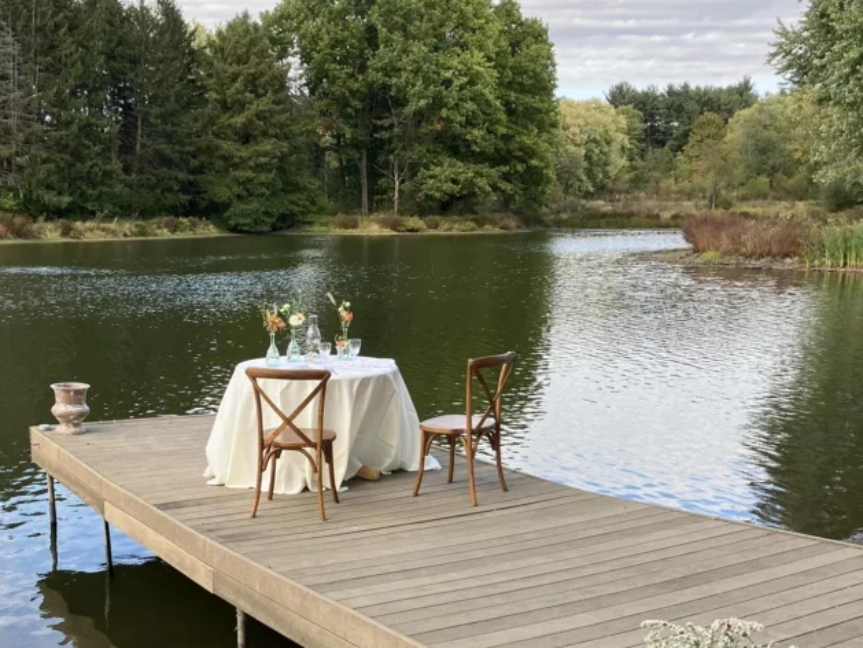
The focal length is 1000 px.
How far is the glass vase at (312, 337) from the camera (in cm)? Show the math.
Edge pixels: (315, 314), (310, 365)
Real size ≈ 35.4 cm
Apparent size = √((315 − 310)² + (365 − 314)²) = 51 px
Distance from the camera = focal length × real size ÷ apparent size = 1000 × 35.4 ÷ 51 = 694.1 cm
